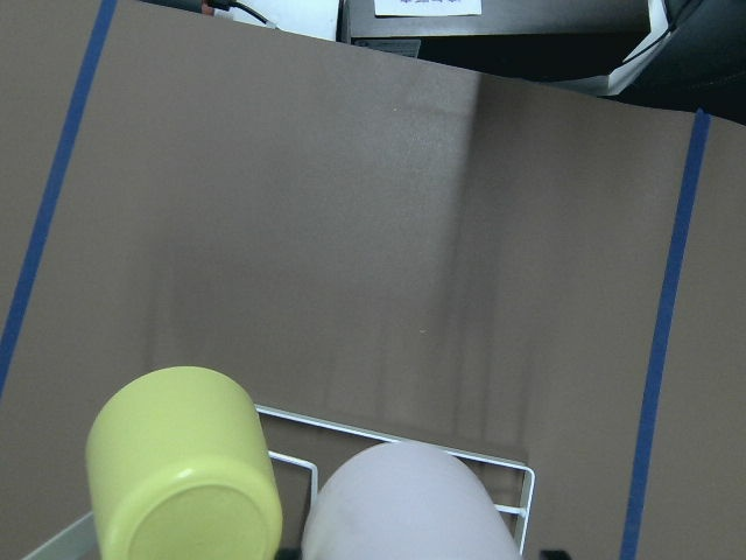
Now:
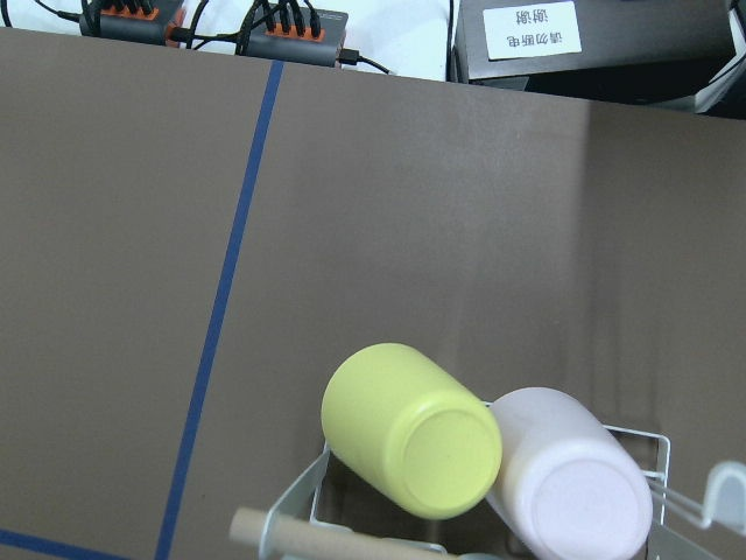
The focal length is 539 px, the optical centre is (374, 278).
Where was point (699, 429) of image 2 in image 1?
[569, 457]
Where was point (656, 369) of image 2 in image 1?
[529, 388]
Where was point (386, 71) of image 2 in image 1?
[264, 21]
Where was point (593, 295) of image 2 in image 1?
[466, 302]
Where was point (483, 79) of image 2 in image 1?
[367, 39]
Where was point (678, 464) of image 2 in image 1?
[542, 499]
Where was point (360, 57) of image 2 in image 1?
[233, 2]
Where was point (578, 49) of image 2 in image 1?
[478, 11]
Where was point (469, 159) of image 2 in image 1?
[335, 134]
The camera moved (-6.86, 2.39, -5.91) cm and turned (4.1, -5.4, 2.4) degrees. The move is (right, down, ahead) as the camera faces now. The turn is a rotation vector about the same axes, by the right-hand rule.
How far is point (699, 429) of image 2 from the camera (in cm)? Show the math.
In image 1: (569, 457)
Lens distortion: small
Corrected for the turn = (569, 457) rotated by (-4.1, 5.4, -2.4) degrees = (644, 499)
Shift in y = 499 − 429 = 70 px
Pixels from centre = 499 − 278 = 221 px
Depth = (focal length × move down − pixels from centre × move ahead) ÷ shift = (539 × 2.39 − 221 × (-5.91)) ÷ 70 = (1288.21 − (-1306.11)) ÷ 70 = 2594.32 ÷ 70 = 37.1 cm
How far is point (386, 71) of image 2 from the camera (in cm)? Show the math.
In image 1: (264, 21)
Lens distortion: small
Corrected for the turn = (264, 21) rotated by (-4.1, 5.4, -2.4) degrees = (309, 74)
Shift in x = 309 − 386 = -77 px
Pixels from centre = 309 − 374 = -65 px
Depth = (focal length × move right − pixels from centre × move ahead) ÷ shift = (539 × (-6.86) − (-65) × (-5.91)) ÷ (-77) = (-3697.54 − 384.15) ÷ (-77) = -4081.69 ÷ (-77) = 53.0 cm
